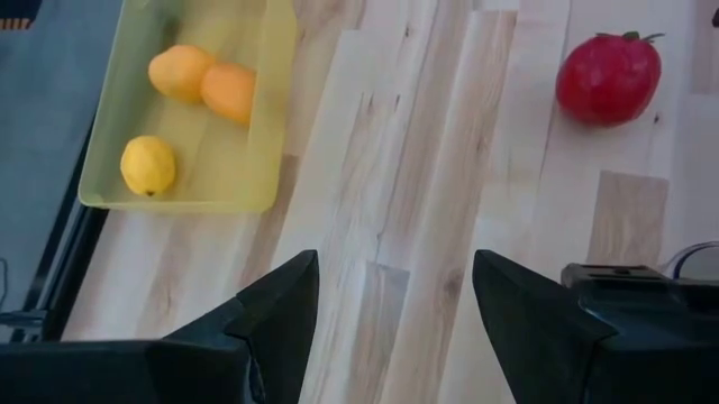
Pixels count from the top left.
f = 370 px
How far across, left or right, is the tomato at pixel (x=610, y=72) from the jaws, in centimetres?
right 15.9 centimetres

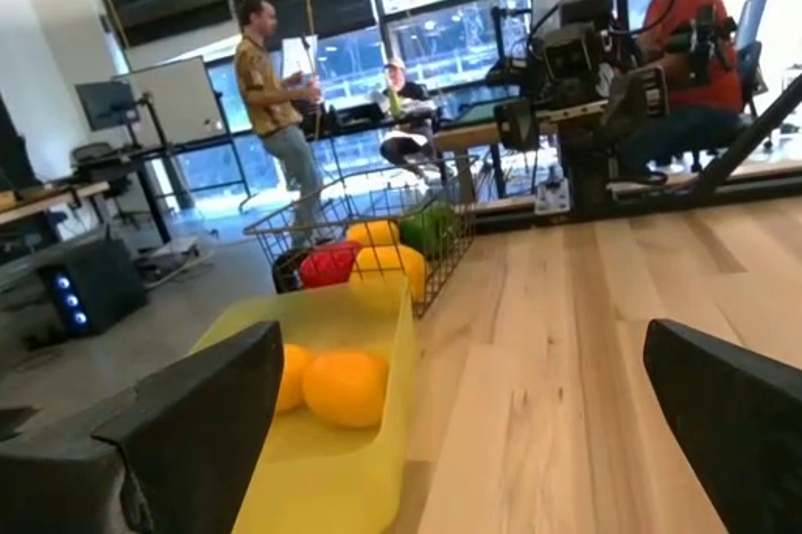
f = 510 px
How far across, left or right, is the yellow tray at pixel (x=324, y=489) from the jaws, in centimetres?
left 6.1 centimetres

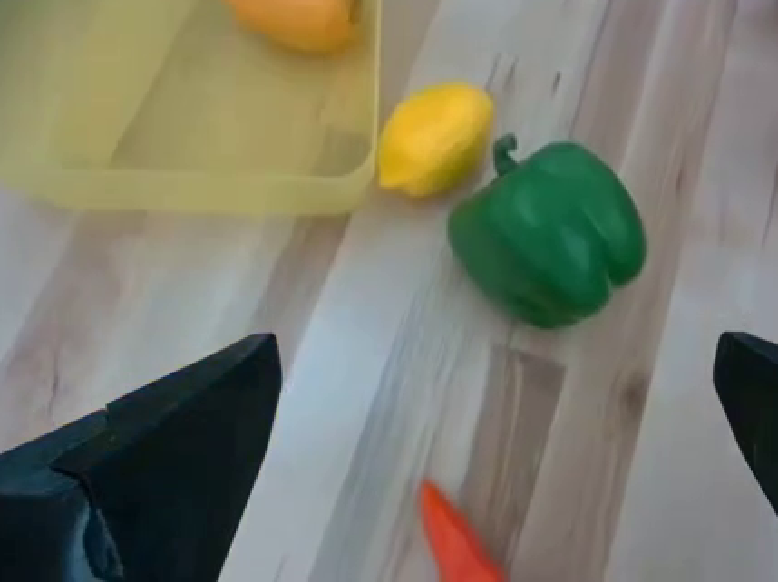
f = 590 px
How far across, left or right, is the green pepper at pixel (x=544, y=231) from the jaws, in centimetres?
right 3.1 centimetres

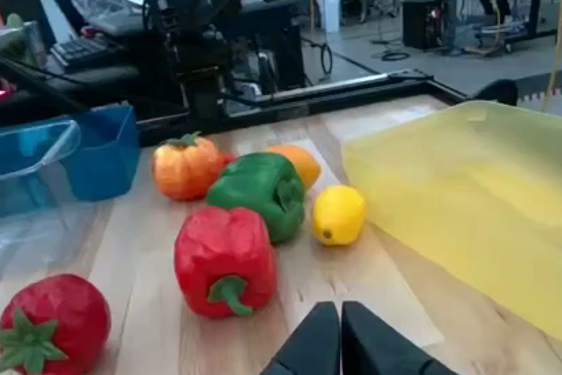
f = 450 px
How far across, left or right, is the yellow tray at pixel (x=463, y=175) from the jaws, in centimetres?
right 16.7 centimetres

